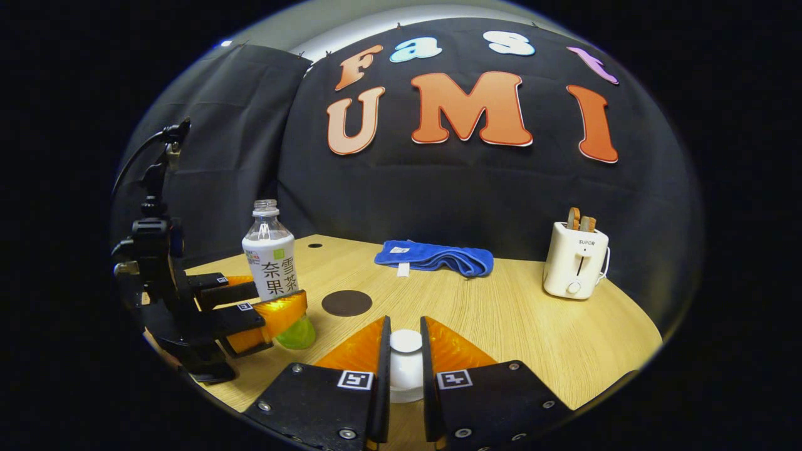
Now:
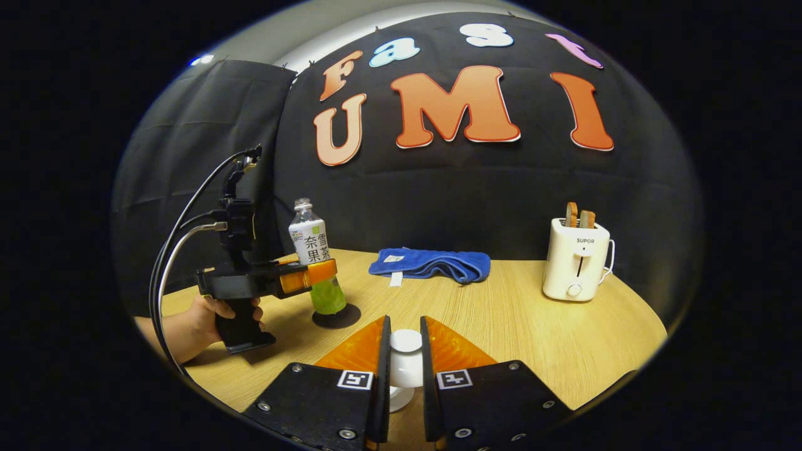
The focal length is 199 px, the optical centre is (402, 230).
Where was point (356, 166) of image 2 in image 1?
[367, 157]
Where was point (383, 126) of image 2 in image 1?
[400, 120]
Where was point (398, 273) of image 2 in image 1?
[405, 264]
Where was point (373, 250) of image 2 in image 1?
[377, 241]
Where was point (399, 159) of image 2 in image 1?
[412, 153]
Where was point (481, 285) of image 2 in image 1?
[485, 279]
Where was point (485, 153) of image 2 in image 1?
[497, 155]
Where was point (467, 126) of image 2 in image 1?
[482, 128]
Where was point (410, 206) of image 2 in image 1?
[419, 200]
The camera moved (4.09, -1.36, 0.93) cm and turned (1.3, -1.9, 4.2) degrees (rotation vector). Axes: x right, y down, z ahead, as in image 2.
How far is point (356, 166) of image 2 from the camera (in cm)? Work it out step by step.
In image 1: (367, 157)
Lens distortion: too large to triangulate
Depth by eye ~ 63.0 cm
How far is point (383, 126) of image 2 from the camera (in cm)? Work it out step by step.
In image 1: (400, 120)
Lens distortion: too large to triangulate
Depth by eye ~ 55.1 cm
